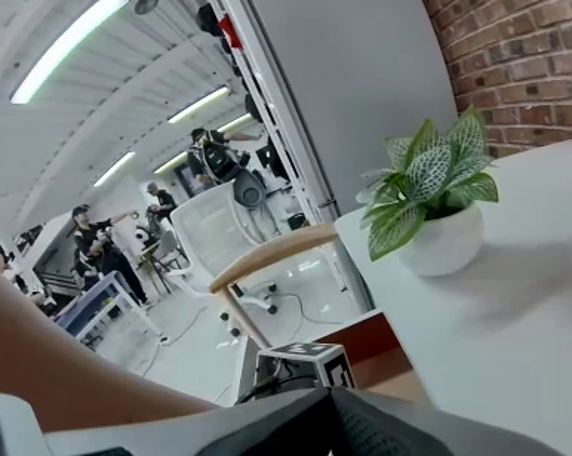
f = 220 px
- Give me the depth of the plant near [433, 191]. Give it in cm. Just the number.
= 9.9
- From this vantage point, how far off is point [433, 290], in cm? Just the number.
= 11.3
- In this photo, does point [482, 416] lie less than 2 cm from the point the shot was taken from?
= no
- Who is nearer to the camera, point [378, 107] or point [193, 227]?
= point [378, 107]
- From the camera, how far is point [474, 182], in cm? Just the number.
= 7.9
